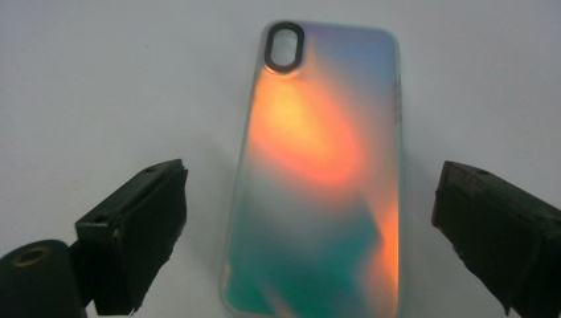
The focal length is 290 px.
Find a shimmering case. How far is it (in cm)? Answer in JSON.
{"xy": [318, 172], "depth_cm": 12.9}
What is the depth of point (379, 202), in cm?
12.5
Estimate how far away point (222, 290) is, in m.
0.116
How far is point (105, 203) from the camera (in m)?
0.066
